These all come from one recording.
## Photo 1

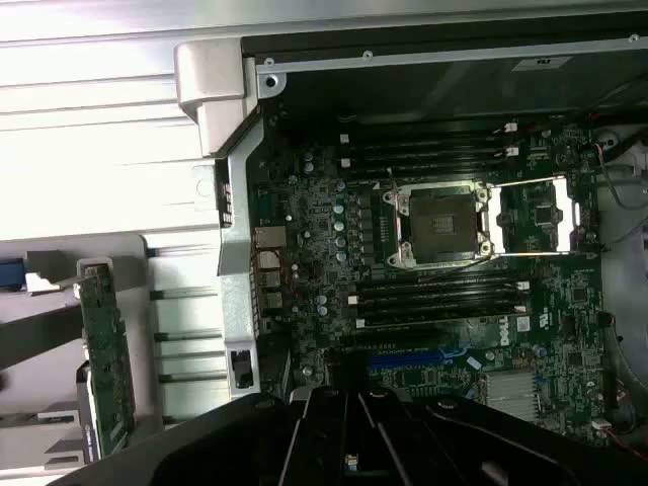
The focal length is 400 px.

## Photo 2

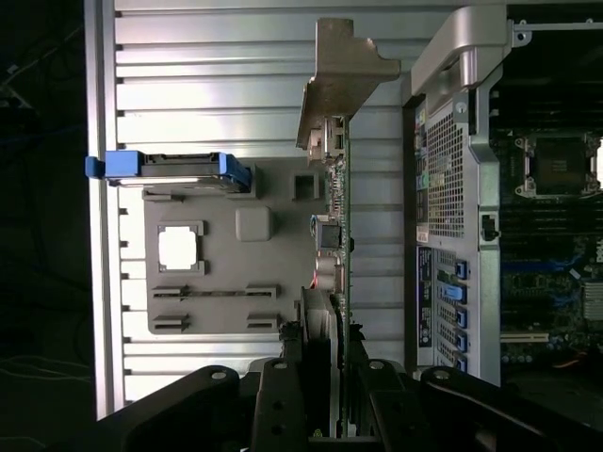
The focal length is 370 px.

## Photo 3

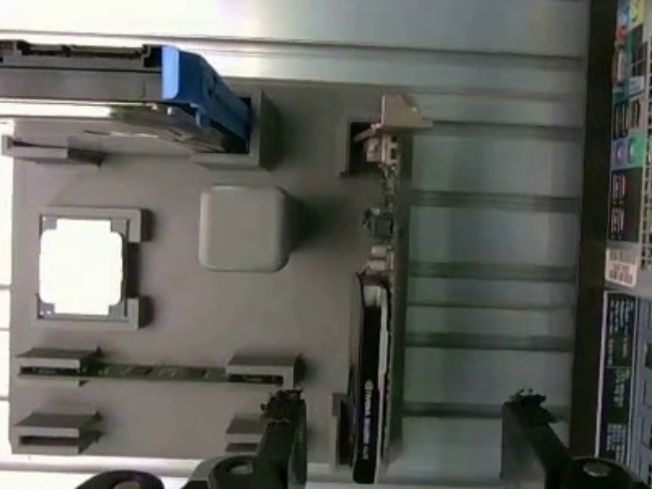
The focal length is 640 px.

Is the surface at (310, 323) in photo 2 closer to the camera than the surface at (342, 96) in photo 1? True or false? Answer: true
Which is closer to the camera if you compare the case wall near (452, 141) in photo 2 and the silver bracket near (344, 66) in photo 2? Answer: silver bracket
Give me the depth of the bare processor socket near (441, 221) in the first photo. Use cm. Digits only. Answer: 35
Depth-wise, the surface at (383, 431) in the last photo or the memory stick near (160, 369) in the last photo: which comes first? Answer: surface at (383, 431) in the last photo
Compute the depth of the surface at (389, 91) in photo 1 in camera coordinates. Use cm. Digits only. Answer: 26
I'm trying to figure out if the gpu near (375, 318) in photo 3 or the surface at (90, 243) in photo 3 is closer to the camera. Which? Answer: gpu near (375, 318) in photo 3
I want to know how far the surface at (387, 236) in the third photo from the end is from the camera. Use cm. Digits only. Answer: 35
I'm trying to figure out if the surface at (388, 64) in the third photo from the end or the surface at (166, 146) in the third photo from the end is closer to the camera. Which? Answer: surface at (388, 64) in the third photo from the end
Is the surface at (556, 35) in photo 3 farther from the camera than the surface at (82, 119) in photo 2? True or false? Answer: false
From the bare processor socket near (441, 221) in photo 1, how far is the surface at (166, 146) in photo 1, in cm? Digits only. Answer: 26
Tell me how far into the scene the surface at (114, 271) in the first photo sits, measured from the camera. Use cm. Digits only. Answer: 33
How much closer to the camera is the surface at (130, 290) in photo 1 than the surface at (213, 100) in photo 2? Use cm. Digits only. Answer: 8
